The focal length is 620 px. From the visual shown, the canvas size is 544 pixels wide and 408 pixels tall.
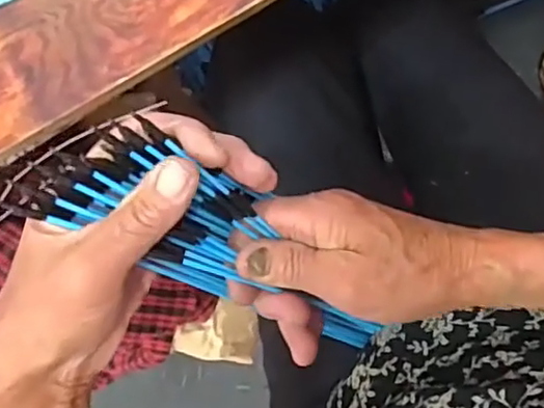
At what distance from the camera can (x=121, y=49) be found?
0.378 meters

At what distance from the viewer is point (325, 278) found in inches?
12.19

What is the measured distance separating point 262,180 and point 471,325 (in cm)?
20.3

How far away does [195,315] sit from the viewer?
2.809 feet

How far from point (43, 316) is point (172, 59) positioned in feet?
0.540

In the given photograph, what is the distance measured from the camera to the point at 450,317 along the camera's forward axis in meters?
0.425

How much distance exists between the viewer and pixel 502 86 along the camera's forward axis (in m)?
0.501

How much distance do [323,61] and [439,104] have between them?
0.360 ft

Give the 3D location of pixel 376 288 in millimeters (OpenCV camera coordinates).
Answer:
(51, 40, 302)

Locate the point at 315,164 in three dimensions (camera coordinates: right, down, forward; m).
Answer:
(0.039, -0.036, 0.545)

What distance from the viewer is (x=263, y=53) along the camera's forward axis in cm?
52.4

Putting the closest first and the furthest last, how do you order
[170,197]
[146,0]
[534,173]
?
[170,197] → [146,0] → [534,173]

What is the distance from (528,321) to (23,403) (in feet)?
0.962

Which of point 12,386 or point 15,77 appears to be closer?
point 12,386

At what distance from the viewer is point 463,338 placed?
16.30 inches

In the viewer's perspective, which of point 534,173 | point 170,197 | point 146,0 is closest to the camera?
point 170,197

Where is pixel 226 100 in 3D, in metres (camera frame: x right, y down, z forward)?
(-0.039, -0.095, 0.565)

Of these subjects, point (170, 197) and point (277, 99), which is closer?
point (170, 197)

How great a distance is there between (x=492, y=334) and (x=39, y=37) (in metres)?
0.343

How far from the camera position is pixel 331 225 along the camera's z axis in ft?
1.016

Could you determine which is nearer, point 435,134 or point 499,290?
point 499,290

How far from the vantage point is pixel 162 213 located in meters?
0.281

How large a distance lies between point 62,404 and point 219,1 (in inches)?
8.66
